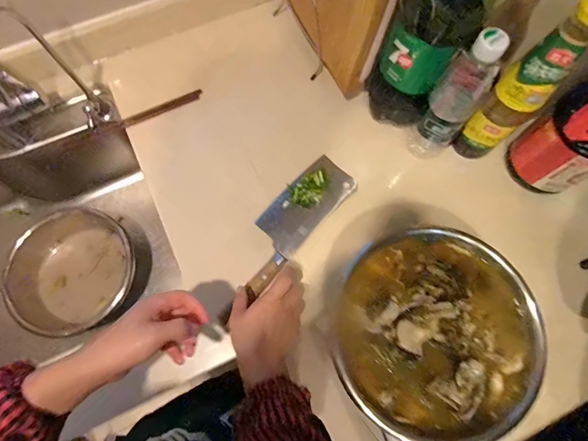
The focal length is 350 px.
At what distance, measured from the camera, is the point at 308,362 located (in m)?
1.314

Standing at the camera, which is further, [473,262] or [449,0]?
[473,262]

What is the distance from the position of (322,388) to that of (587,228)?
98.3cm

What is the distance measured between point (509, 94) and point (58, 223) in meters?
0.782

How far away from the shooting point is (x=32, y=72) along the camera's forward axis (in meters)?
0.604

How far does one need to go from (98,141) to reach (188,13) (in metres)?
0.288

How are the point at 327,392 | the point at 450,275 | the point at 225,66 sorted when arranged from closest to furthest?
1. the point at 450,275
2. the point at 225,66
3. the point at 327,392

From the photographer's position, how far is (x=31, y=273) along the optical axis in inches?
27.58

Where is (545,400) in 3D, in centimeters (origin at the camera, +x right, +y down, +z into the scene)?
(34.6, 24.7, 48.2)

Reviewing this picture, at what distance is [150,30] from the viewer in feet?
2.073

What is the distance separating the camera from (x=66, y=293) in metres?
0.703

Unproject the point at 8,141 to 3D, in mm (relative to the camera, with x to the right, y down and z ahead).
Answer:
(-494, -136, 607)

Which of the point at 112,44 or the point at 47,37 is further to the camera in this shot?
the point at 112,44

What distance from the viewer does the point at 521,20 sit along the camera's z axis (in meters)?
0.457

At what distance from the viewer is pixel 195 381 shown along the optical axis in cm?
49.8

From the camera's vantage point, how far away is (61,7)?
1.764 ft

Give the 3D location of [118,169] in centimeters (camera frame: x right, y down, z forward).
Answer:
(-36.4, -10.5, 72.5)

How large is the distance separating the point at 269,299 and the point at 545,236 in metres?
0.472

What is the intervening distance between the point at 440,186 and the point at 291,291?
1.255 ft

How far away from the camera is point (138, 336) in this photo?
1.081 ft

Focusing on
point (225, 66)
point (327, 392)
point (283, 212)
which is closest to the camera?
point (283, 212)

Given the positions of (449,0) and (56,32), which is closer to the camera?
(449,0)

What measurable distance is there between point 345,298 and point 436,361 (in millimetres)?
128
